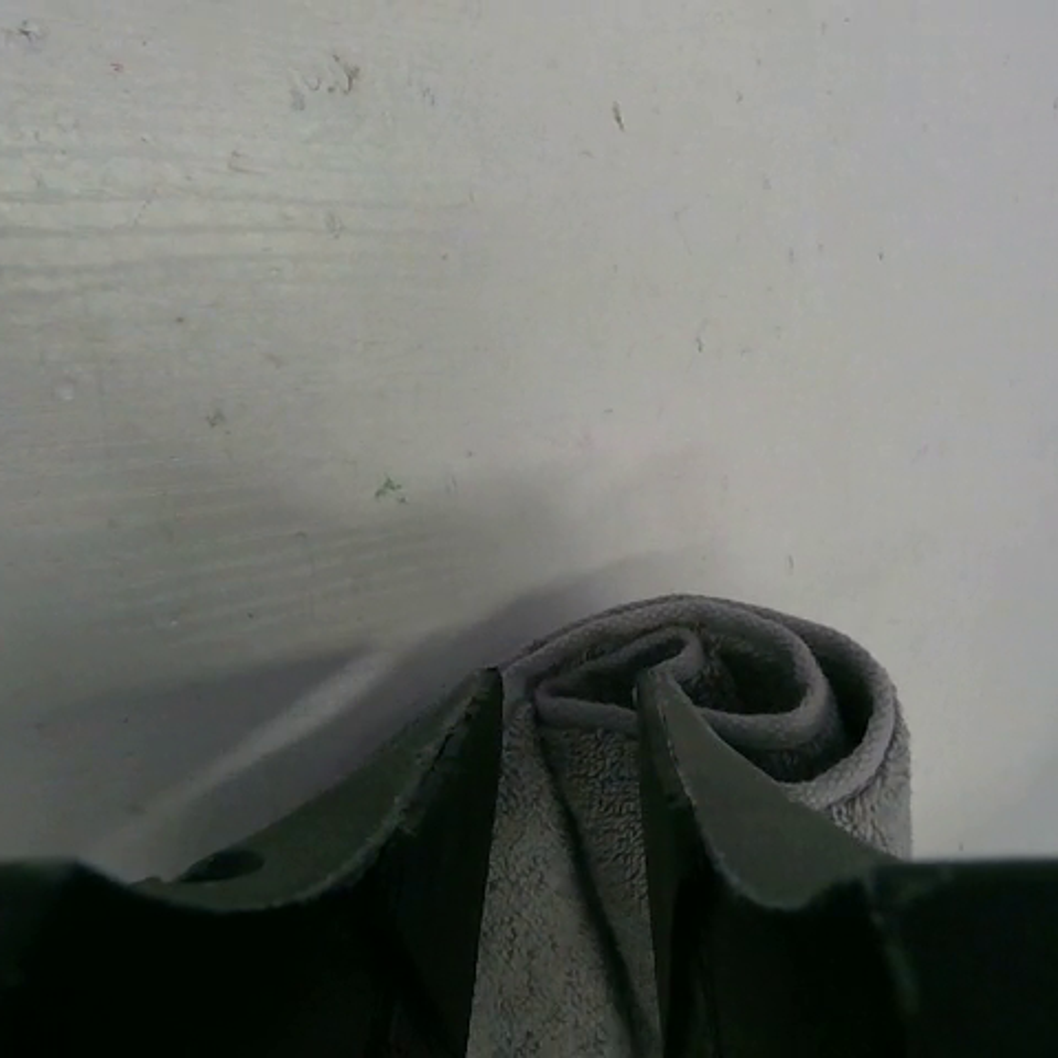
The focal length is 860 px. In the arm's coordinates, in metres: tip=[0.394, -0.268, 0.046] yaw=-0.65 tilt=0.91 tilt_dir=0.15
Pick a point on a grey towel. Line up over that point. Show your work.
Grey towel: at (787, 688)
Where the gripper would land: (461, 626)
Offset right in the image ≈ 0.040 m
Offset up in the image ≈ -0.008 m
Image right, in the arm's axes = (cos(yaw), sin(yaw)) = (cos(-0.65), sin(-0.65)) = (0.796, -0.605)
Image up, in the arm's axes = (-sin(yaw), cos(yaw)) = (0.605, 0.796)
Move = offset right × image right + offset up × image up = 0.040 × (0.796, -0.605) + (-0.008) × (0.605, 0.796) = (0.027, -0.031) m
Target = tip + move = (0.394, -0.268) + (0.027, -0.031) = (0.421, -0.299) m
Length of the move = √(0.027² + (-0.031)²) = 0.041 m
Lined up already (within 0.02 m)? 0.041 ≥ 0.02, so no
